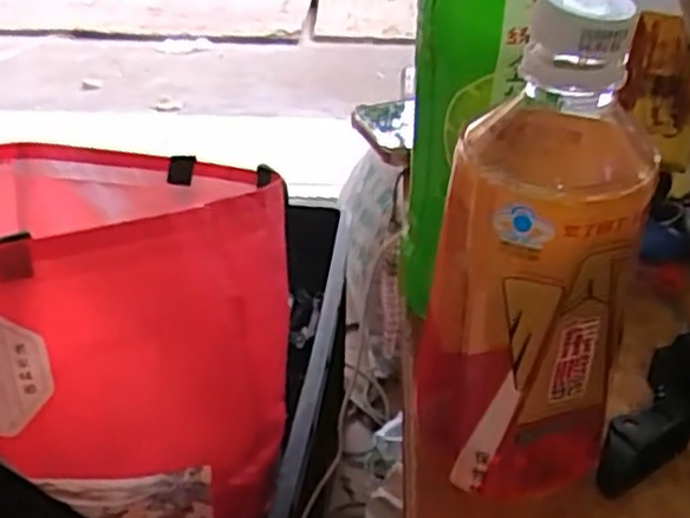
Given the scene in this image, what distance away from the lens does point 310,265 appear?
1.10 meters

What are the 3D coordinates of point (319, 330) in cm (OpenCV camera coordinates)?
(-2.6, 7.4, 86.7)

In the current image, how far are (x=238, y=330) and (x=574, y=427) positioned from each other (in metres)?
0.40

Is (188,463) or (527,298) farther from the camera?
(188,463)

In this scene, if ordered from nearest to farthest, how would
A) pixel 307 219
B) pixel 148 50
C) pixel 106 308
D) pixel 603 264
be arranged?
1. pixel 603 264
2. pixel 106 308
3. pixel 307 219
4. pixel 148 50

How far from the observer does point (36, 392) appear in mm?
614

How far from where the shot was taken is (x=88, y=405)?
62.7 cm

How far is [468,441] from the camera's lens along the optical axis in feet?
1.02

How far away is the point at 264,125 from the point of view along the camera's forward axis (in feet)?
6.68

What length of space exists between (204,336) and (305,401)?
6.10 inches

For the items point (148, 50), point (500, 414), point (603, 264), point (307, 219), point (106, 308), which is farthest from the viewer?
point (148, 50)

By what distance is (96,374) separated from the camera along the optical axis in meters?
0.62

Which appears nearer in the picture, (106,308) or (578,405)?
(578,405)

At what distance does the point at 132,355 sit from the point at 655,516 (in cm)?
41.4

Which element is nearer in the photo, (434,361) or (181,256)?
(434,361)

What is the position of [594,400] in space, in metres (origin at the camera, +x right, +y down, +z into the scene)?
(0.089, 0.050, 0.300)

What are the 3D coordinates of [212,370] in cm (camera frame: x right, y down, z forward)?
(-10.5, 8.8, 66.2)

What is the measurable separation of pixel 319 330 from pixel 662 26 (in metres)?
0.48

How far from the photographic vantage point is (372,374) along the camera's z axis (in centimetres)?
119.9

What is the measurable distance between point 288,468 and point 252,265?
6.76 inches

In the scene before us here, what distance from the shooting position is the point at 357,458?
1.11 m

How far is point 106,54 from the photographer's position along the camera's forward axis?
2.35 m

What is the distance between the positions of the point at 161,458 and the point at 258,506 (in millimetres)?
117
